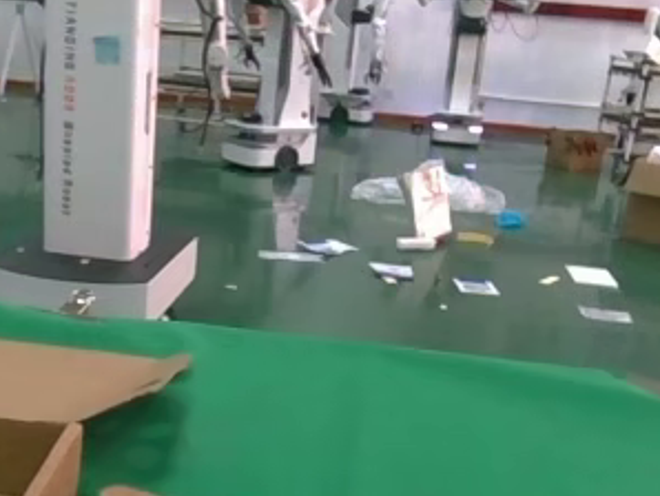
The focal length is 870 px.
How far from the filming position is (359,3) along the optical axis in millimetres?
6863

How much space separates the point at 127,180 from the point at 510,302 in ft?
5.588

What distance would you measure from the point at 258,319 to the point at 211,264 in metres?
0.658

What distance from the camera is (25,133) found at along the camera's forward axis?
19.764 ft

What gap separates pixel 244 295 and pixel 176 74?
3.043m

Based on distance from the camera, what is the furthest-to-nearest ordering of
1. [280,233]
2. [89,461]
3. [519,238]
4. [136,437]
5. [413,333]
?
[519,238], [280,233], [413,333], [136,437], [89,461]

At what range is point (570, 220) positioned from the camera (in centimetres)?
508.0

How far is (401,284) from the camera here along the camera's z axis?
363.5 cm

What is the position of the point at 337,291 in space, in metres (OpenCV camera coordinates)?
(0.025, 0.177, 3.482)

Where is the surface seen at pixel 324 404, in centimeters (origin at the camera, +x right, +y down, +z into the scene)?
(-0.5, 12.0, 66.0)

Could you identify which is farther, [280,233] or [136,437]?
[280,233]

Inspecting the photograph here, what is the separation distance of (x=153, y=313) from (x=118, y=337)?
181.8cm

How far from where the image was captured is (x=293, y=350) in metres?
0.753

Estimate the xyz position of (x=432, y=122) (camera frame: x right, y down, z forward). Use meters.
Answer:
(0.776, -0.949, 6.900)

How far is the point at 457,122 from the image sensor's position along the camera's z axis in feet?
22.681

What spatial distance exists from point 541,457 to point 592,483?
42 mm

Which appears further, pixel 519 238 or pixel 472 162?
pixel 472 162

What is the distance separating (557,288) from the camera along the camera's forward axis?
3786 millimetres

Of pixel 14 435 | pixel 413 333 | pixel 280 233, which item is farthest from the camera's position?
pixel 280 233

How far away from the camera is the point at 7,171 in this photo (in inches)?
194.31

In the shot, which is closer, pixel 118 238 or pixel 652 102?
pixel 118 238

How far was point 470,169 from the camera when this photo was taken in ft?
19.823

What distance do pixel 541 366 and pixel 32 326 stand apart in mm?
450
